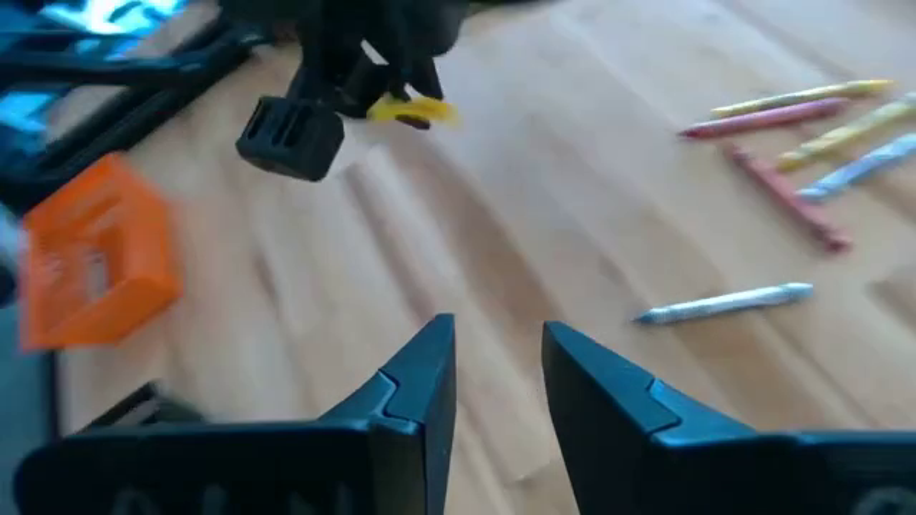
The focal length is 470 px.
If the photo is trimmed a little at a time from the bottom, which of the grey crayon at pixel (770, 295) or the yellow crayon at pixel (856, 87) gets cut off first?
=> the grey crayon
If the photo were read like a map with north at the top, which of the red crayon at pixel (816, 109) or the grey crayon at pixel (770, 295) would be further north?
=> the red crayon
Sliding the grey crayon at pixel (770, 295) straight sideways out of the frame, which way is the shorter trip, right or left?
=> right
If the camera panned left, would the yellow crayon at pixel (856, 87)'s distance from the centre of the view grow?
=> yes
